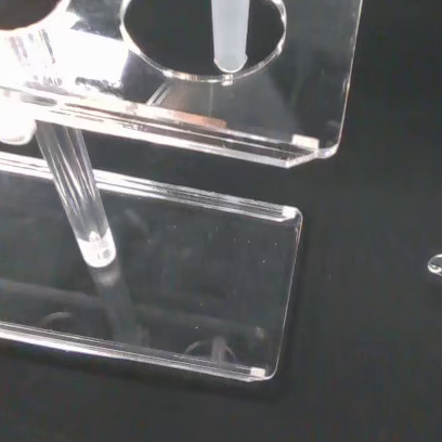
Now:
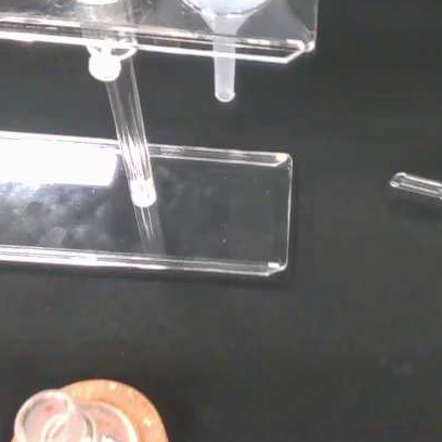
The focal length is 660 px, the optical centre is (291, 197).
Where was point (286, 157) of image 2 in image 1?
[295, 213]
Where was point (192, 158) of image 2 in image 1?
[173, 200]
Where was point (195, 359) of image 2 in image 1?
out of view
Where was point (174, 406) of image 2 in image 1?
out of view
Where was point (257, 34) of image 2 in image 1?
[245, 120]
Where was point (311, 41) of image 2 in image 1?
[330, 146]
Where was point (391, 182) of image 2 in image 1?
[430, 265]
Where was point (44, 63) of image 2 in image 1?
hidden
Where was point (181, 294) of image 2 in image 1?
[131, 398]
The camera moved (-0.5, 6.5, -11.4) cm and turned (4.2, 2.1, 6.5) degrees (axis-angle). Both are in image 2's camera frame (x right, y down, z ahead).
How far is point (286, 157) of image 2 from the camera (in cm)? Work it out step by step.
Match in image 1: (295, 213)
Lens distortion: small
With the camera's turn undone = (295, 213) rotated by (-4.2, -2.1, -6.5) degrees = (275, 262)
Parallax in y = 262 - 157 = 105 px
Pixels from centre = 262 - 197 = 65 px
Depth = (focal length · move down - pixels from centre · move ahead) / parallax = (660 · 6.5 - 65 · (-11.4)) / 105 = (4290 - (-741)) / 105 = 5031 / 105 = 47.9 cm
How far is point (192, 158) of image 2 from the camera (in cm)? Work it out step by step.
Match in image 1: (173, 200)
Lens distortion: small
With the camera's turn undone = (173, 200) rotated by (-4.2, -2.1, -6.5) degrees = (151, 263)
Parallax in y = 263 - 158 = 105 px
Pixels from centre = 263 - 197 = 66 px
Depth = (focal length · move down - pixels from centre · move ahead) / parallax = (660 · 6.5 - 66 · (-11.4)) / 105 = (4290 - (-752.4)) / 105 = 5042.4 / 105 = 48.0 cm
